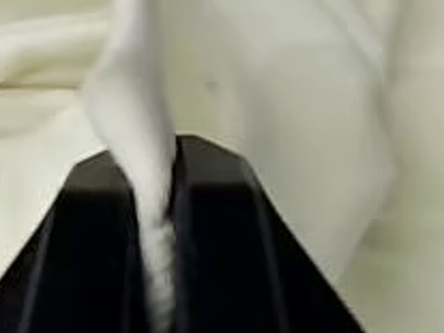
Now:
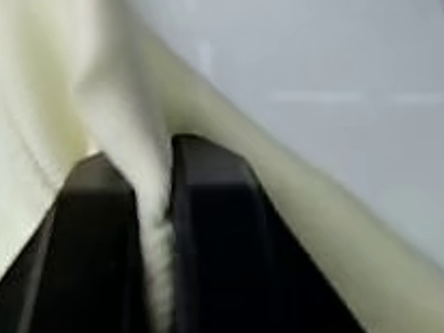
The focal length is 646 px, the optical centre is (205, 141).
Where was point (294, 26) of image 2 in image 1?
out of view
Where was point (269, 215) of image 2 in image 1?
on the gripper
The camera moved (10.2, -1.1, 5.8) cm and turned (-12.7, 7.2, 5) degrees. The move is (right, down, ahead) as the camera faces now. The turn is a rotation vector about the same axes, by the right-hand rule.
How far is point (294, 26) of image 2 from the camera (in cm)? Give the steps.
Match in image 1: out of view, so can't triangulate
Estimated depth: about 11.3 cm
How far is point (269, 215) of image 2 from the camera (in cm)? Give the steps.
Match in image 1: it moves with the camera, so can't triangulate
Estimated depth: about 7.1 cm
